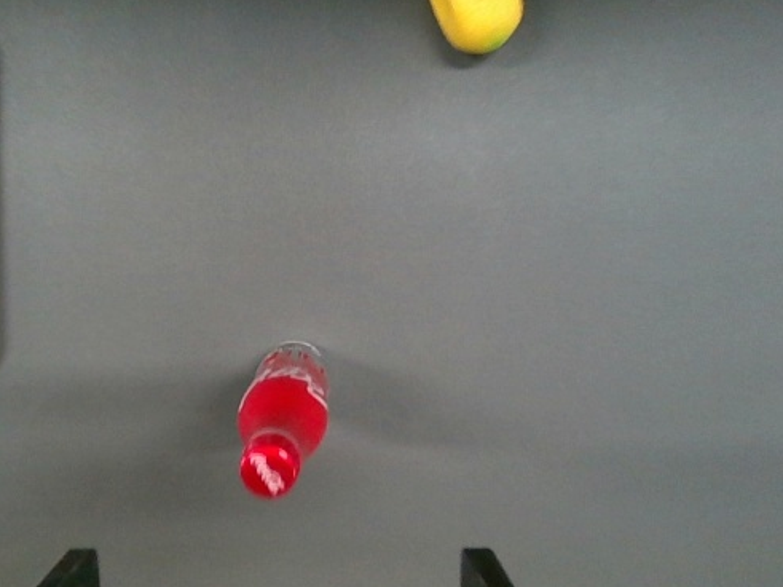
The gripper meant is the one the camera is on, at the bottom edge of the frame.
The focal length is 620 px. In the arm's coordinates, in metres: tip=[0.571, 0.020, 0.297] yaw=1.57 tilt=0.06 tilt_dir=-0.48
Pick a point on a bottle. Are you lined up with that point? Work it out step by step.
Bottle: at (284, 412)
Where the gripper would land: (305, 382)
Gap right in the picture ~ -0.009 m
Gap up in the picture ~ -0.006 m
Picture right, in the arm's axes = (cos(yaw), sin(yaw)) = (cos(1.57), sin(1.57)) = (0.001, 1.000)
Picture up, in the arm's axes = (-sin(yaw), cos(yaw)) = (-1.000, 0.001)
Move = gap right * picture right + gap up * picture up = -0.009 * (0.001, 1.000) + (-0.006) * (-1.000, 0.001) = (0.006, -0.009) m
Target = tip + move = (0.571, 0.020) + (0.006, -0.009) = (0.577, 0.011) m
Length of the move = sqrt(0.006**2 + (-0.009)**2) = 0.011 m
Lined up (within 0.02 m)? 0.011 < 0.02, so yes
